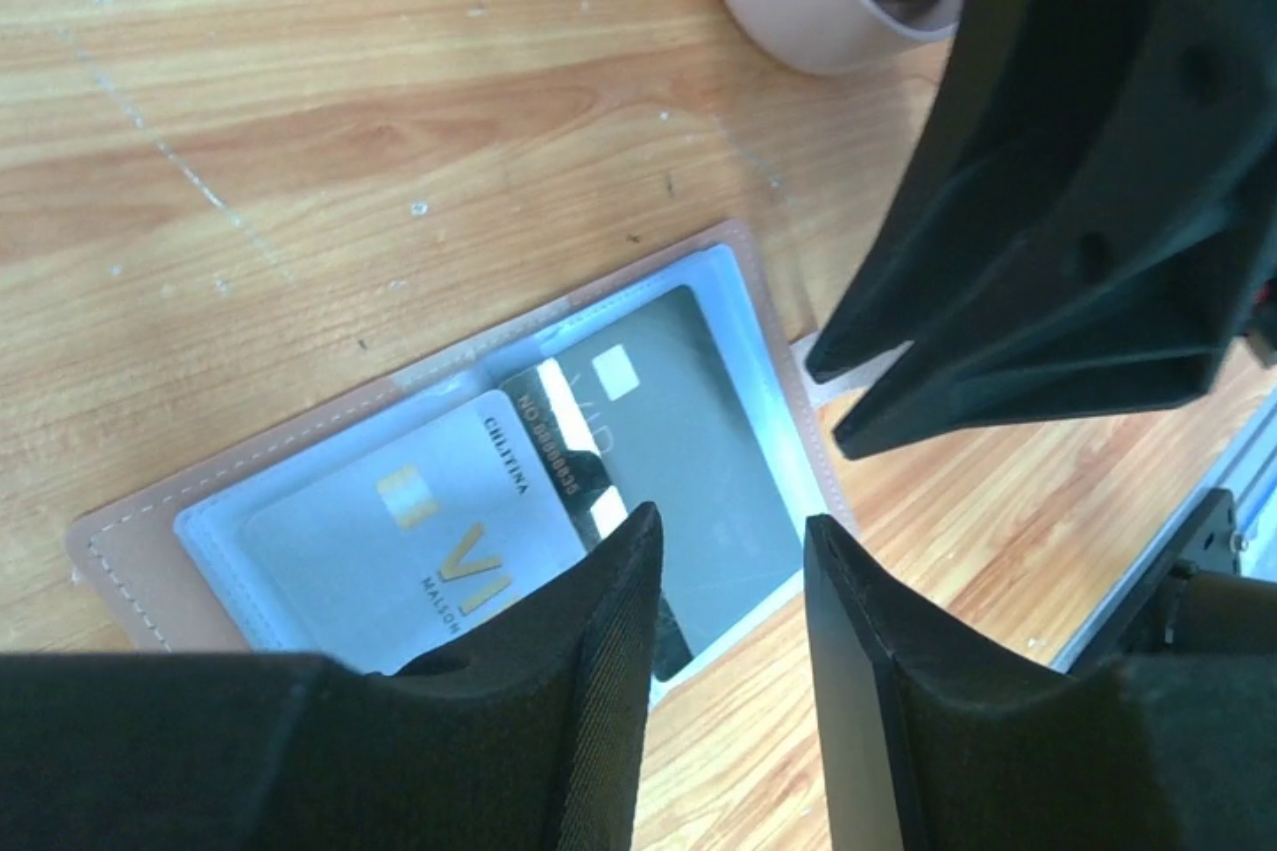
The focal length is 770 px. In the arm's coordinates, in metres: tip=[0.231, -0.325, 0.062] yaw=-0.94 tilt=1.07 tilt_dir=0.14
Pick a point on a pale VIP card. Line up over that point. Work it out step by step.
Pale VIP card: at (424, 536)
Spot straight below the gripper: (599, 507)
Error right in the image ≈ -0.046 m
Error up in the image ≈ -0.004 m
Image right, in the arm's axes = (cos(yaw), sin(yaw)) = (cos(-0.94), sin(-0.94)) = (0.590, -0.808)
Image up, in the arm's axes = (-sin(yaw), cos(yaw)) = (0.808, 0.590)
Move = error right * image right + error up * image up = -0.046 * (0.590, -0.808) + (-0.004) * (0.808, 0.590) = (-0.030, 0.035) m
Target = tip + move = (0.231, -0.325) + (-0.030, 0.035) = (0.201, -0.290) m
Distance to move = sqrt((-0.030)^2 + 0.035^2) = 0.046 m
Lined up to begin with (within 0.02 m)? 0.046 >= 0.02, so no
